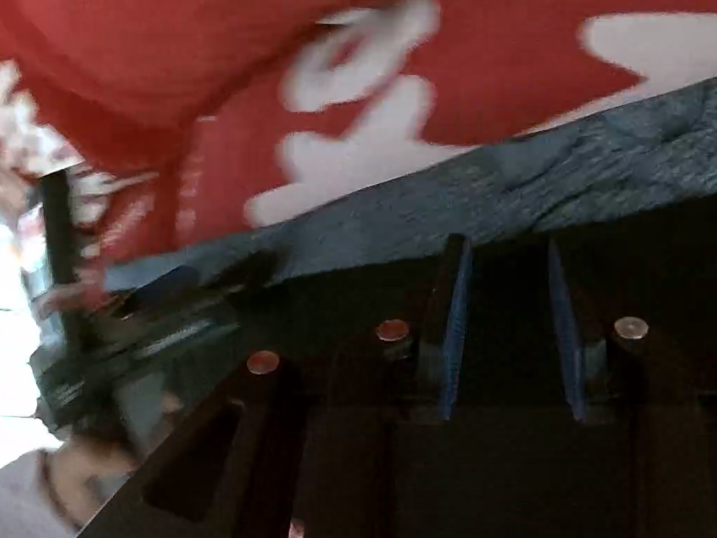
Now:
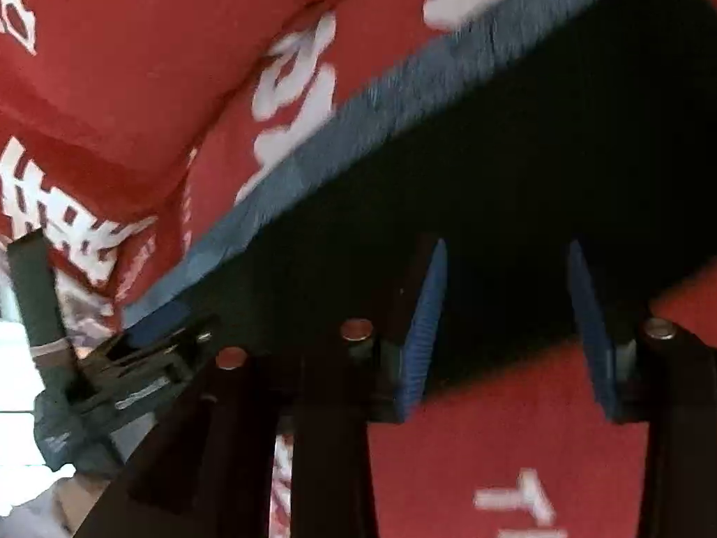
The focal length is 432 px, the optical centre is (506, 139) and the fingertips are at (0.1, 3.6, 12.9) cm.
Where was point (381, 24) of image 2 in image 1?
[513, 35]
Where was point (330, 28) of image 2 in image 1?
[426, 18]
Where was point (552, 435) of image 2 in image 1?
out of view
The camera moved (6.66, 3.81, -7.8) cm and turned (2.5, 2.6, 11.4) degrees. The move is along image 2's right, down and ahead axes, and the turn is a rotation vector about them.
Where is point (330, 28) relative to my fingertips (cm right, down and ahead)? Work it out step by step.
In image 1: (426, 18)
Lens distortion: too large to triangulate
Depth by eye ≈ 28.6 cm
Right of the camera ≈ -12.7 cm
Down from the camera ≈ -8.0 cm
From the fingertips = (right, down, depth) - fingertips = (-12.7, -8.0, 28.6) - (0.1, 3.6, 12.9) = (-12.8, -11.6, 15.7) cm
Is that point where the fingertips would close? no
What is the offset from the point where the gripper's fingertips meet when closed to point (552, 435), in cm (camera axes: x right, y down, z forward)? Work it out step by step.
In image 1: out of view, so can't triangulate
Depth by eye ≈ 16.2 cm
Right of the camera ≈ 2.1 cm
Down from the camera ≈ 13.5 cm
From the fingertips = (right, down, depth) - fingertips = (2.1, 13.5, 16.2) - (0.1, 3.6, 12.9) = (2.0, 9.9, 3.3) cm
Is that point where the fingertips would close? no
